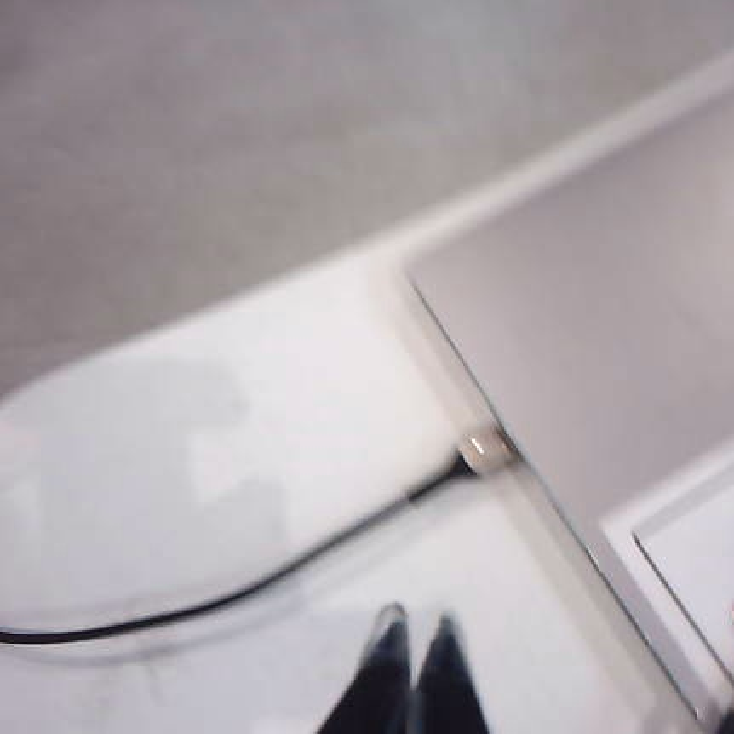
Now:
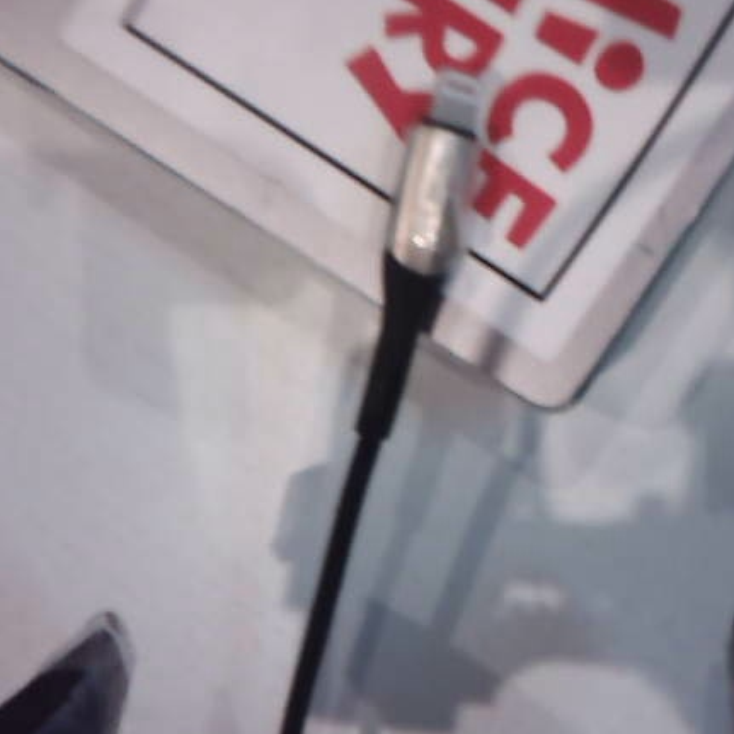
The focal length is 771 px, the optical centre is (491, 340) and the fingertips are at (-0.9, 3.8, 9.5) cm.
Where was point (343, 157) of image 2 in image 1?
[717, 651]
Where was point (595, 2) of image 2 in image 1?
out of view
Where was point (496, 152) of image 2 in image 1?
out of view
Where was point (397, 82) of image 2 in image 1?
out of view
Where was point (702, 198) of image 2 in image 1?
out of view
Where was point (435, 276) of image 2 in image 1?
out of view
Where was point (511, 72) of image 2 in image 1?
out of view
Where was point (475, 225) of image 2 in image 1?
out of view
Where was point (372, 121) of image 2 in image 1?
out of view
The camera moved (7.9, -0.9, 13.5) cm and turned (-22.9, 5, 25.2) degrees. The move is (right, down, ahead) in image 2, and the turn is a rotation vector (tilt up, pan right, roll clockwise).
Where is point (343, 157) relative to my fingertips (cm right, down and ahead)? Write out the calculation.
Match in image 1: (717, 651)
Lens distortion: small
With the camera's turn undone = (717, 651) rotated by (22.9, -5, -25.2) degrees = (675, 233)
Disparity in x = 675 - 343 = 332 px
Pixels from centre = 675 - 491 = 184 px
Depth = (focal length * move right - pixels from centre * move ahead) / disparity = (771 * 7.9 - 184 * 13.5) / 332 = (6090.9 - 2484) / 332 = 3606.9 / 332 = 10.9 cm
Right of the camera = (x - centre x) * depth / focal length = (343 - 491) * 10.9 / 771 = -2.1 cm
Down from the camera = (y - centre y) * depth / focal length = (157 - 340) * 10.9 / 771 = -2.6 cm
Offset = (right, down, depth) - fingertips = (-2.1, -2.6, 10.9) - (-0.9, 3.8, 9.5) = (-1.2, -6.4, 1.4) cm
Would the fingertips close on that exact spot? no
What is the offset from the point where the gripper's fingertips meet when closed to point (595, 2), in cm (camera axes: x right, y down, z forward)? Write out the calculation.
Match in image 1: out of view, so can't triangulate
Depth by eye ≈ 10.7 cm
Right of the camera = (x - centre x) * depth / focal length = (595 - 491) * 10.7 / 771 = 1.4 cm
Down from the camera = (y - centre y) * depth / focal length = (2 - 340) * 10.7 / 771 = -4.7 cm
Offset = (right, down, depth) - fingertips = (1.4, -4.7, 10.7) - (-0.9, 3.8, 9.5) = (2.3, -8.5, 1.2) cm
Would the fingertips close on that exact spot? no
